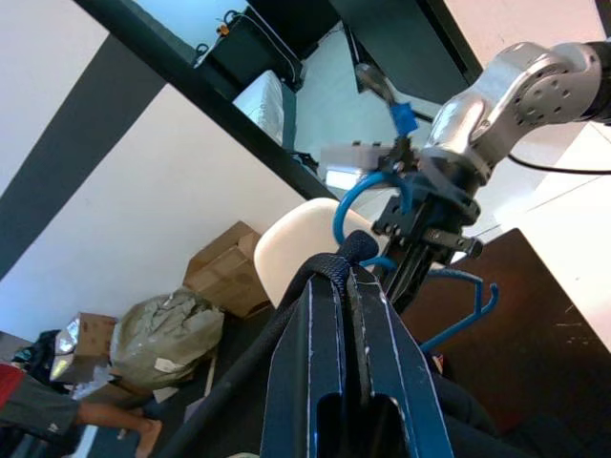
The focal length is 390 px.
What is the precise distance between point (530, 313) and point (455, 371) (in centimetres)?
11.1

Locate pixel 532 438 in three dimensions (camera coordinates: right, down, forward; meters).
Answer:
(0.204, 0.193, 0.353)

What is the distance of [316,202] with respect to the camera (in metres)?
0.82

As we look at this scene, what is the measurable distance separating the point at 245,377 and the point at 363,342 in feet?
0.17

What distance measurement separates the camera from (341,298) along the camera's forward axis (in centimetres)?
8.6

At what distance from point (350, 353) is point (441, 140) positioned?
0.784 ft

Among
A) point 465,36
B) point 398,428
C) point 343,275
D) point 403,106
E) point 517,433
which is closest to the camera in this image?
point 398,428

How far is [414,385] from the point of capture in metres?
0.06

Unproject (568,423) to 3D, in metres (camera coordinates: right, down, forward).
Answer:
(0.250, 0.189, 0.372)

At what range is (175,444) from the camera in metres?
0.11

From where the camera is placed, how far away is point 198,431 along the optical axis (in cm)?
11.4

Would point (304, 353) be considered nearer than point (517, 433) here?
Yes

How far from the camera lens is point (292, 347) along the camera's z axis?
0.07 m

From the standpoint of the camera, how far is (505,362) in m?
0.44

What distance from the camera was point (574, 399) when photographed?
380 mm

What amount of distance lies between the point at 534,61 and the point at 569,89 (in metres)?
0.03

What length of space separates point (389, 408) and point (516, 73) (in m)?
0.28

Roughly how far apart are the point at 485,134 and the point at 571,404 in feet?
0.96

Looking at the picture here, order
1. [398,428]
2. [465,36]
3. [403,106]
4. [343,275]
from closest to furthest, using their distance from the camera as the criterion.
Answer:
[398,428]
[343,275]
[403,106]
[465,36]

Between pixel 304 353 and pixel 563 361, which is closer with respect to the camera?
pixel 304 353

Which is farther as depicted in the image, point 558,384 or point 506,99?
point 558,384

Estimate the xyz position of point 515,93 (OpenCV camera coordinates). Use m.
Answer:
(0.143, -0.092, 0.268)

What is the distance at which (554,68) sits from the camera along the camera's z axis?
0.27 m
